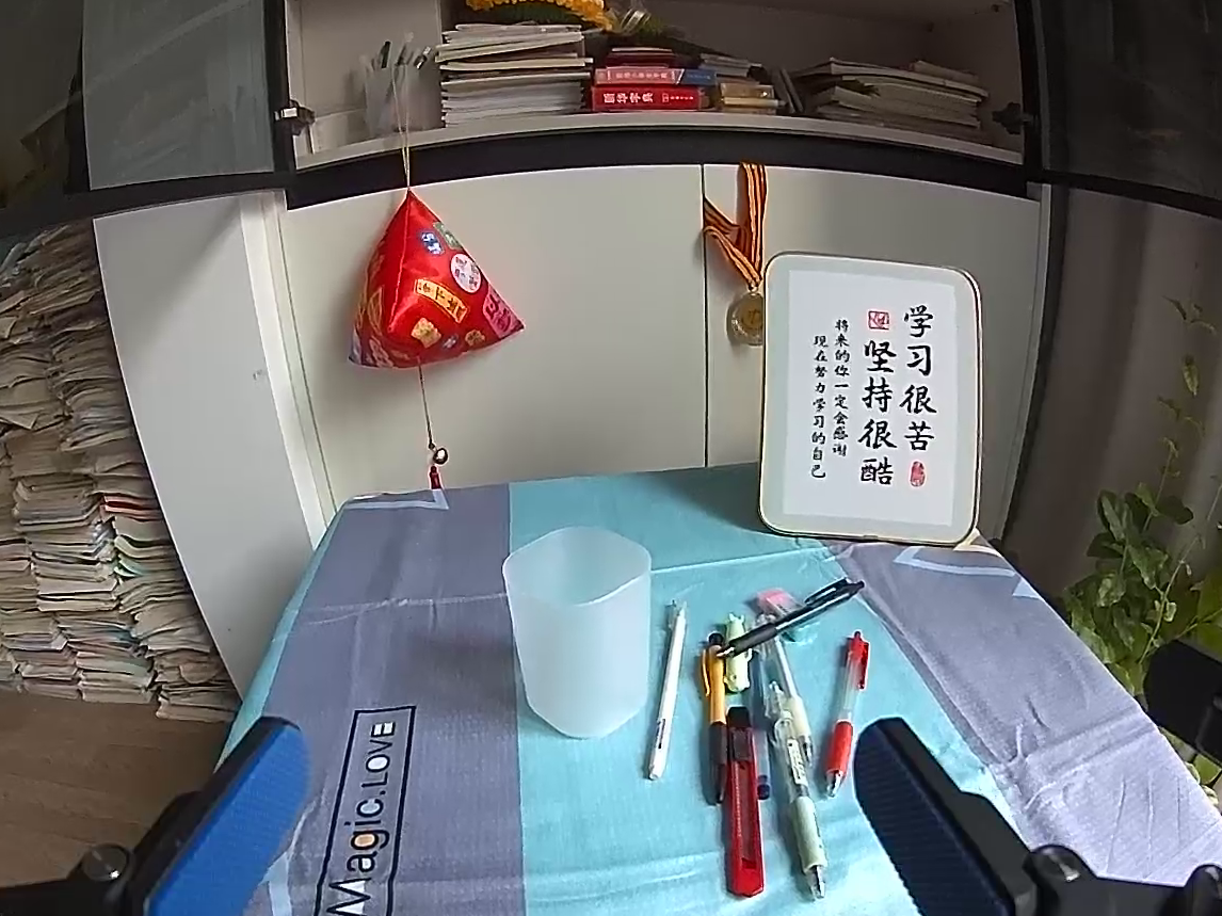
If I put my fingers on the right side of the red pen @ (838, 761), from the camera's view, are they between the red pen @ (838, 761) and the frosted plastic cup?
No
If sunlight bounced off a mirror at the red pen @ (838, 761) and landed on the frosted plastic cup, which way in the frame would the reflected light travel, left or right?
Left
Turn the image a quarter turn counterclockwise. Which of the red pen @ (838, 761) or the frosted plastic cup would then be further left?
The frosted plastic cup
